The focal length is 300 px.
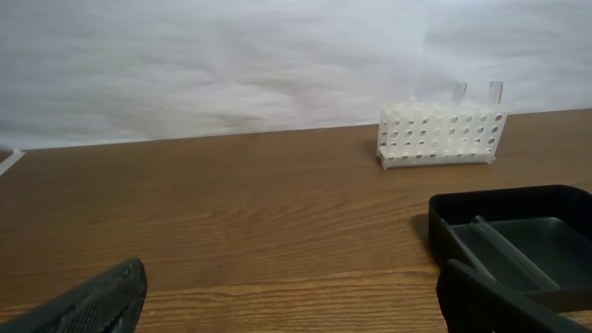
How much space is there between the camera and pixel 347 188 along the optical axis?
1.454ft

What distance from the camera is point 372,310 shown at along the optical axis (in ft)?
0.898

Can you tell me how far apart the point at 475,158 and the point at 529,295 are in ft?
0.901

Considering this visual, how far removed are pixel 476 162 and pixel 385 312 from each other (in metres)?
0.336

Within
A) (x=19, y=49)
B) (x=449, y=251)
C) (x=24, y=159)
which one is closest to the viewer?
(x=449, y=251)

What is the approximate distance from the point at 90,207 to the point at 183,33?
32.7 cm

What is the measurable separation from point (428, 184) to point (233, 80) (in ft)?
1.287

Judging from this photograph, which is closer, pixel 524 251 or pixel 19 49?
pixel 524 251

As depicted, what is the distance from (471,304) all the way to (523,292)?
274mm

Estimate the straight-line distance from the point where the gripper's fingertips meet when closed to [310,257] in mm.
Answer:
245

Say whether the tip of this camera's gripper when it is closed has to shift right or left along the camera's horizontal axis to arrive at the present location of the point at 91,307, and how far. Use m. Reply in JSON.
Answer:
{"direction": "left", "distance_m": 0.049}

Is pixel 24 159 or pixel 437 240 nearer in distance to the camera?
pixel 437 240

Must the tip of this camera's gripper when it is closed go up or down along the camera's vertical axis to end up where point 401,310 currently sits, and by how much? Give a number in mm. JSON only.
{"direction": "down", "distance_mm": 95}

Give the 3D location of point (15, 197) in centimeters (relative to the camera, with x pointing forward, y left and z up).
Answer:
(47.3, 43.8, -4.8)

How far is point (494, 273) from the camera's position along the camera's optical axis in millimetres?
299

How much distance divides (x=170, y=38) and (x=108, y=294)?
549mm

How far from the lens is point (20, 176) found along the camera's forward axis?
52.8 cm

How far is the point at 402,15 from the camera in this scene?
53.5 centimetres

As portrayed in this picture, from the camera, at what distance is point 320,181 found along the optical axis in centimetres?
46.2

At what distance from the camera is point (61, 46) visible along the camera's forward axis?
0.529 m

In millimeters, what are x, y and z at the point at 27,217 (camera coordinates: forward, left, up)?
(425, 377, -72)

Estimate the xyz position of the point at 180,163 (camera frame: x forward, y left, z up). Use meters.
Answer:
(0.536, 0.197, 0.008)

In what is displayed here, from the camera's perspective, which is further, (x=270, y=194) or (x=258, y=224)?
(x=270, y=194)

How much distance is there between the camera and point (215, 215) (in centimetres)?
40.6

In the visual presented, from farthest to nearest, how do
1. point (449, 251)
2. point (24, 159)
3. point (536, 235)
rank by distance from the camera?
point (24, 159) → point (536, 235) → point (449, 251)

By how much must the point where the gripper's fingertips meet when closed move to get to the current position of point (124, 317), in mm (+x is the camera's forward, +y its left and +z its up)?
(-10, 49, -8)

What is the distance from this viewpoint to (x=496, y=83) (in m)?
0.608
